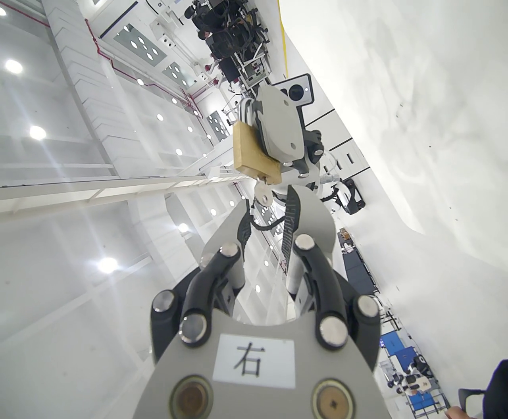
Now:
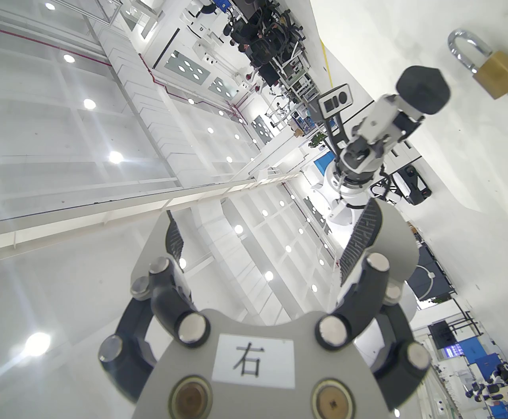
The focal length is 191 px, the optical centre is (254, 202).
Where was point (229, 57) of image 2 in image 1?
[190, 44]
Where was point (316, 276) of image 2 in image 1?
[260, 277]
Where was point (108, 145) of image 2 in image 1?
[29, 117]
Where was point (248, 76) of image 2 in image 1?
[207, 67]
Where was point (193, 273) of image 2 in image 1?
[125, 275]
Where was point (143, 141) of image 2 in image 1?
[75, 118]
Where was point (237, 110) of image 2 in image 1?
[193, 101]
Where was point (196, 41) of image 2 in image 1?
[155, 19]
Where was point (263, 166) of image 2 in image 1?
[216, 163]
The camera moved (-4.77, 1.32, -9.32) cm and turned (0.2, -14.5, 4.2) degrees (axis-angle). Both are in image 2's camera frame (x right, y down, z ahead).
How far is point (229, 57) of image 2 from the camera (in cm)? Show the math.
Same point in image 1: (190, 44)
Lens distortion: too large to triangulate
Depth by eye: about 492.5 cm
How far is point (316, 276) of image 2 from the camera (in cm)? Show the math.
Same point in image 1: (260, 277)
Lens distortion: small
Corrected for the turn = (260, 277) rotated by (-0.2, 14.5, -4.2) degrees = (316, 279)
Shift in y = 279 - 276 = 3 px, too small to triangulate
Depth by eye: about 517.0 cm
